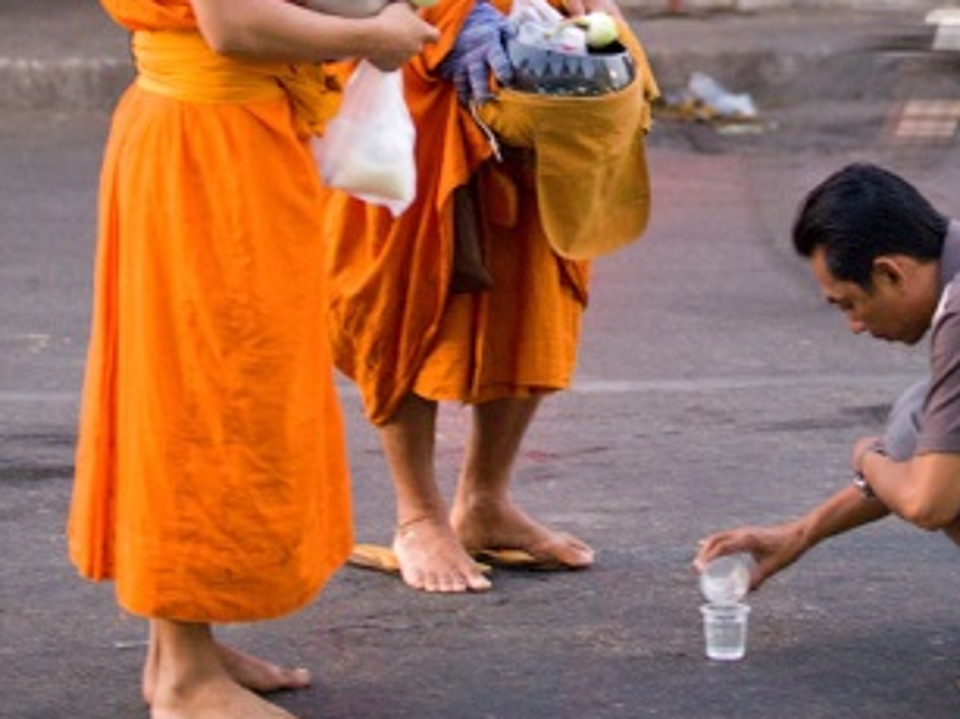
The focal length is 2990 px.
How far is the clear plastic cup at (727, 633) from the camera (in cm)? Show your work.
Edges: (724, 604), (724, 664)
Actual size ≈ 9.2 cm
Size in the image = 664 − 604 = 60 px
Depth = focal length × actual size ÷ size in the image = 2990 × 9.2 ÷ 60 = 458.5 cm
